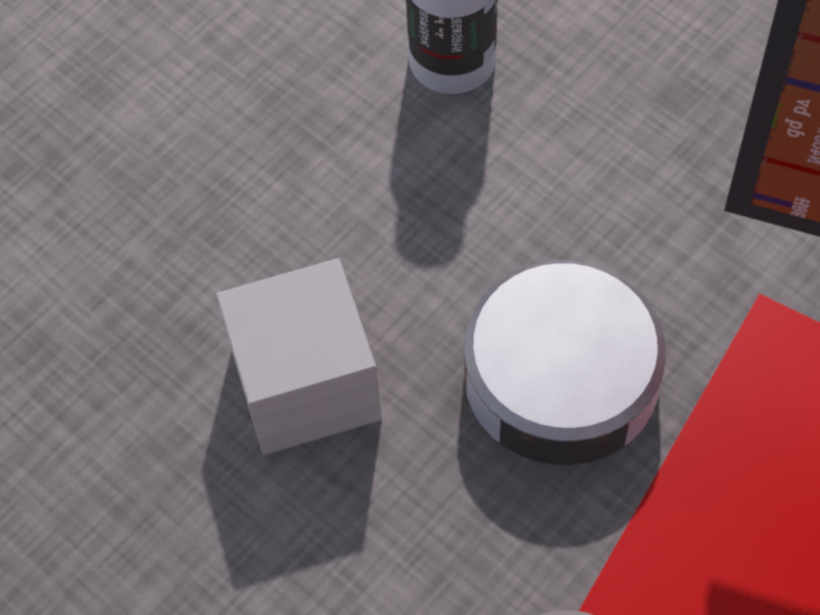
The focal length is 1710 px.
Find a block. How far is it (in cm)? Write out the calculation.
Position in the image: (301, 355)
Opposite edges: (279, 275), (326, 436)
Size in the image = √((326 - 279)² + (436 - 275)²) = 168 px
Physical size ≈ 7.4 cm
Depth = focal length × physical size / size in the image = 1710 × 7.4 / 168 = 75.3 cm
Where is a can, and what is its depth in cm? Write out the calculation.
Position in the image: (563, 362)
Opposite edges: (565, 260), (565, 465)
Size in the image = 465 - 260 = 205 px
Physical size ≈ 8.8 cm
Depth = focal length × physical size / size in the image = 1710 × 8.8 / 205 = 73.4 cm
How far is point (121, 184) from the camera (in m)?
0.802
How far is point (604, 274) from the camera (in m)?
0.732
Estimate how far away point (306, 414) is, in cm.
71.3
